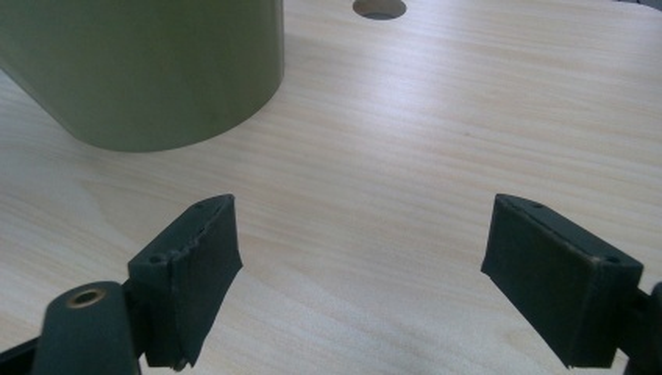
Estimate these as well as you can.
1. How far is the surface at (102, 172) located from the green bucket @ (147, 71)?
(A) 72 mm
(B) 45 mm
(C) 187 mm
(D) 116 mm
A
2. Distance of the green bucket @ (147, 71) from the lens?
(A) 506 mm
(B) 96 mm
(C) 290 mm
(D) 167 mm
D
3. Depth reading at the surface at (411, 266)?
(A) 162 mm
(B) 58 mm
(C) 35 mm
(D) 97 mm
A
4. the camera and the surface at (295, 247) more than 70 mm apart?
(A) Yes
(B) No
A
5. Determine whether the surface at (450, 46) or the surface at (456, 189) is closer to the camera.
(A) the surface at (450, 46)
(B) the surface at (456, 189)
B
